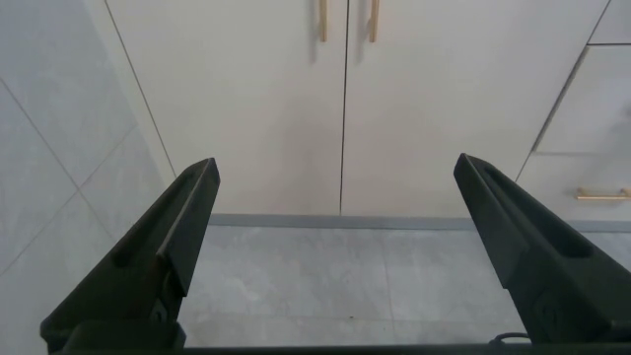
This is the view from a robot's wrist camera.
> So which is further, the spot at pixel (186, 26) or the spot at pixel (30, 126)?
The spot at pixel (186, 26) is the more distant one.
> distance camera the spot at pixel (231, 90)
I'd estimate 64.7 centimetres.
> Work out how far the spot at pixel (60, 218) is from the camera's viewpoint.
48.4 centimetres.
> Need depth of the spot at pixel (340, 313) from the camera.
That's 81.9 centimetres.
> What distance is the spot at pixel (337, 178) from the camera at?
Approximately 80.9 centimetres.
